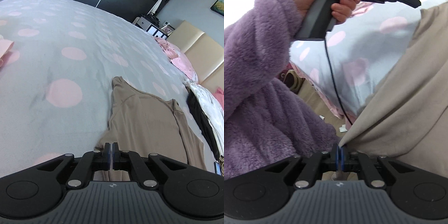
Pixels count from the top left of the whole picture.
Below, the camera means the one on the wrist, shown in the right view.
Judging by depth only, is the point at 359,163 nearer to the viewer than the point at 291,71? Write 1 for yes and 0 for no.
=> 1
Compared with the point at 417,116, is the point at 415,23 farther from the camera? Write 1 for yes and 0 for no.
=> 1
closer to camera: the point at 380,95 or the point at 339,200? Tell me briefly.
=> Should be the point at 339,200.
